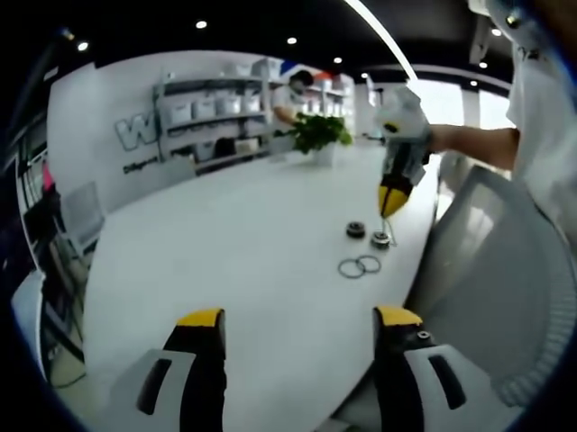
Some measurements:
**Question:** In this picture, how far from the camera is the spot at column 309, row 67?
**Answer:** Depth: 3.250 m.

**Question:** Is it the spot at column 421, row 87 or the spot at column 238, row 360 that's farther from the camera?
**Answer:** It's the spot at column 421, row 87.

**Question:** How long would a straight line from the spot at column 421, row 87 to the spot at column 238, row 360 be?
**Answer:** 5.951 m or so.

**Question:** Let me know the depth of the spot at column 263, row 170.
**Answer:** Estimated at 1.011 m.

**Question:** Estimate the camera's range to the spot at column 255, row 328.
**Answer:** It's 0.207 m away.

**Question:** Compute the depth of the spot at column 457, row 194 in camera coordinates.
**Answer:** 0.309 m from the camera.

